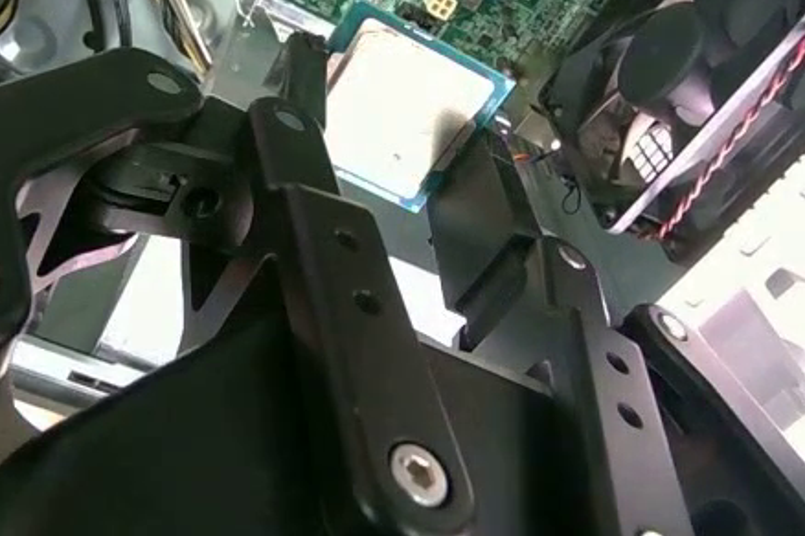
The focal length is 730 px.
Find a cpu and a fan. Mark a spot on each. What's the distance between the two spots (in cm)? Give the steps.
Cpu: at (405, 109), depth ≈ 15.4 cm
Fan: at (708, 43), depth ≈ 21.6 cm
Gap across the image ≈ 10.0 cm
Depth gap = 21.6 - 15.4 = 6.2 cm
Straight-line distance = √(gap across the image² + depth gap²) = √(10.0² + 6.2²) = 11.8 cm
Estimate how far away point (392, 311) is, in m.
0.081
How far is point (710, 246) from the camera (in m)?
0.203
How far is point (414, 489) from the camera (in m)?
0.062
